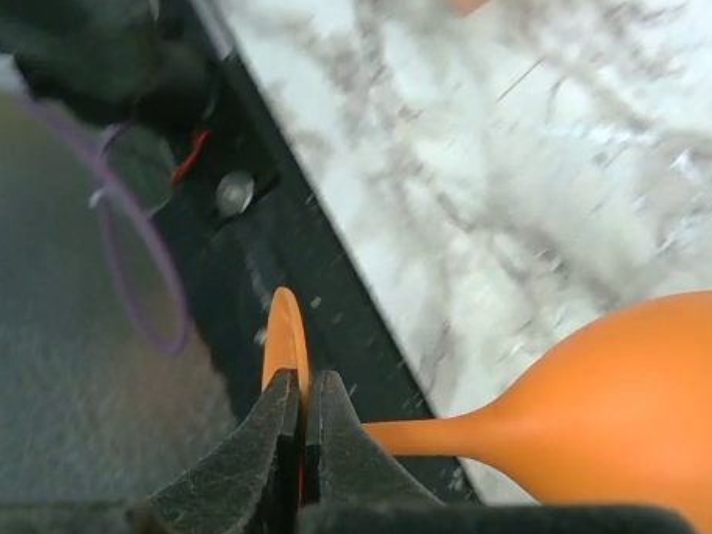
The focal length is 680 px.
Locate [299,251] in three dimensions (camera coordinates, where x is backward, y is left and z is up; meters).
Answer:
(-0.439, 0.037, 0.010)

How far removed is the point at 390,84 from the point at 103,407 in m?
0.318

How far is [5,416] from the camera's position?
22.20 inches

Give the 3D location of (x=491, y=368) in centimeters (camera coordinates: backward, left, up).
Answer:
(-36.7, -7.3, -5.5)

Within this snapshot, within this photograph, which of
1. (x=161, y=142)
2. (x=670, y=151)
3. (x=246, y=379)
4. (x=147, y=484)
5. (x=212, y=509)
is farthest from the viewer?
(x=161, y=142)

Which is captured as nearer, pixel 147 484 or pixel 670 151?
pixel 670 151

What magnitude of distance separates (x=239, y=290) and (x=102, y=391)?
0.498ft

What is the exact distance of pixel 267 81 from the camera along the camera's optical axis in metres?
0.471

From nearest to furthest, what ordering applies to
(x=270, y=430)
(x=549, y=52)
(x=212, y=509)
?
(x=212, y=509) → (x=270, y=430) → (x=549, y=52)

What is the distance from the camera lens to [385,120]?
42.0 cm

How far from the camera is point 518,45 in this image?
38.4 cm

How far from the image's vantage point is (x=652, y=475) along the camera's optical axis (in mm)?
155

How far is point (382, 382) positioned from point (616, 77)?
20.8 cm

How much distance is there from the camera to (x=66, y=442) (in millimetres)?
523

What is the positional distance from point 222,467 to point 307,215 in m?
0.357

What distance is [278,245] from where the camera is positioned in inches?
17.66

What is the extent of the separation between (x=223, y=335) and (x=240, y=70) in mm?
189

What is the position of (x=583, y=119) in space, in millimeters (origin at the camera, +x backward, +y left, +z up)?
(-361, -119, 77)

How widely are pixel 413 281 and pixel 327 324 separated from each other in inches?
2.47

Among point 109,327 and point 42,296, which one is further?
point 42,296

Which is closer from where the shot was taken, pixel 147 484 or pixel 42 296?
pixel 147 484

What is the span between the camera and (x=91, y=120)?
42.2 cm

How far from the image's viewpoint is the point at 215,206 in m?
0.475
